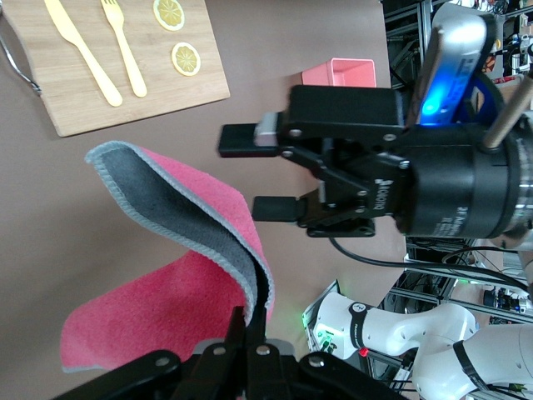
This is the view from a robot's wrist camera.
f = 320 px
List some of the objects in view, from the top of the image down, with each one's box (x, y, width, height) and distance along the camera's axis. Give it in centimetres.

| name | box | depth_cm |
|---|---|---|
| wooden cutting board | [3, 0, 226, 137] | 47.3 |
| wooden fork | [101, 0, 46, 98] | 50.2 |
| lemon slice | [172, 42, 29, 34] | 60.3 |
| pink plastic container | [301, 58, 75, 30] | 97.3 |

